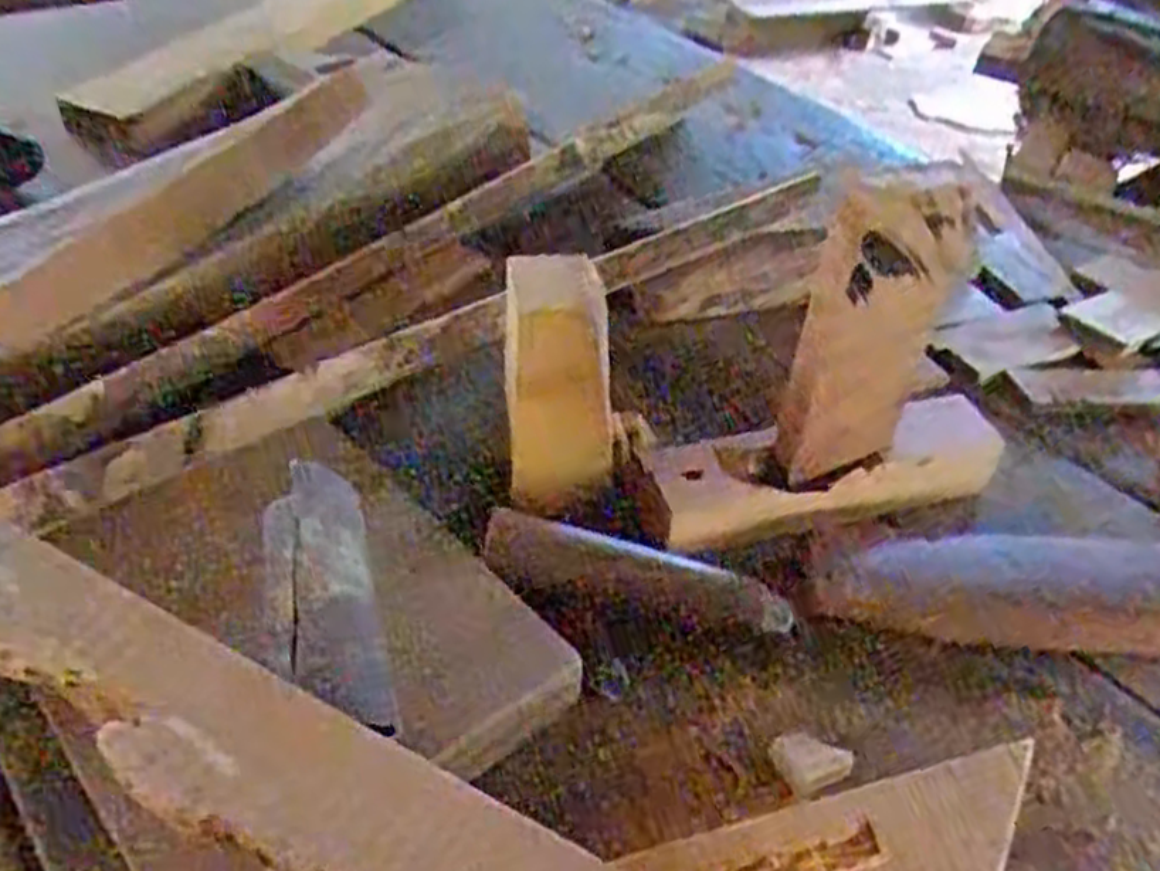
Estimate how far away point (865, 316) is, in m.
0.479
